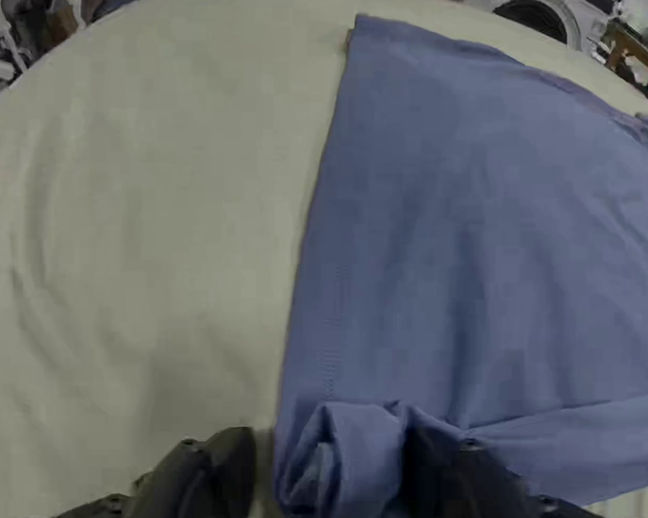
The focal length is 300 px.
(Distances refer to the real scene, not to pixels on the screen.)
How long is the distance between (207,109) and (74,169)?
10.7 cm

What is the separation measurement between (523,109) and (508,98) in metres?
0.02

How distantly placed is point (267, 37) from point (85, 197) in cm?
23.1

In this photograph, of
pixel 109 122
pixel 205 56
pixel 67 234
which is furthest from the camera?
pixel 205 56

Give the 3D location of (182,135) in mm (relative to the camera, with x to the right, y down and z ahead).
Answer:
(-92, -84, 175)

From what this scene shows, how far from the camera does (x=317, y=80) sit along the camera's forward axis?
20.4 centimetres

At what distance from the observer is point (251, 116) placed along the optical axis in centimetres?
18.1

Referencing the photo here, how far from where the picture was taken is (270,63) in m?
0.22

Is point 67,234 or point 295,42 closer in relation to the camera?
point 67,234

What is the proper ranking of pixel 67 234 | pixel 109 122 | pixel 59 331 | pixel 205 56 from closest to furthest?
1. pixel 59 331
2. pixel 67 234
3. pixel 109 122
4. pixel 205 56

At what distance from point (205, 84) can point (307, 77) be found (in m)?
0.08

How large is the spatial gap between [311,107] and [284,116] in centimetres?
2.0

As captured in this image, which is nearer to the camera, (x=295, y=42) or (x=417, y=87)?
(x=417, y=87)

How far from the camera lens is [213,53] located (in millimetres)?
237

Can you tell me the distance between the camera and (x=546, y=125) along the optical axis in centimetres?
21.0

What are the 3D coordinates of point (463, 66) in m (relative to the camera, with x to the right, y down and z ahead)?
(0.132, -0.191, 0.237)

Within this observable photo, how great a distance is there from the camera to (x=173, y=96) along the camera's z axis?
19.7 centimetres

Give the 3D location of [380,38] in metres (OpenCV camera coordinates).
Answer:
(0.054, -0.219, 0.245)

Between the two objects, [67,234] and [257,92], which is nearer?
[67,234]

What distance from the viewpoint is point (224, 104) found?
7.38 inches

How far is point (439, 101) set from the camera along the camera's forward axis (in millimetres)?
205

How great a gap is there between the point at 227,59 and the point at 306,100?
0.11 metres

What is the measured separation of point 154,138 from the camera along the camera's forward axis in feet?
0.58
